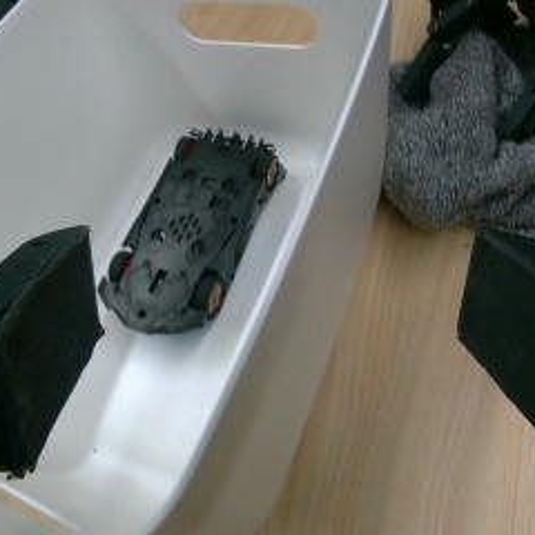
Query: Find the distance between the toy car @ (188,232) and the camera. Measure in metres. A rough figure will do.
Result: 0.29
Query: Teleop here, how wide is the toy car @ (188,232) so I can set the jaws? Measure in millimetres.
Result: 67
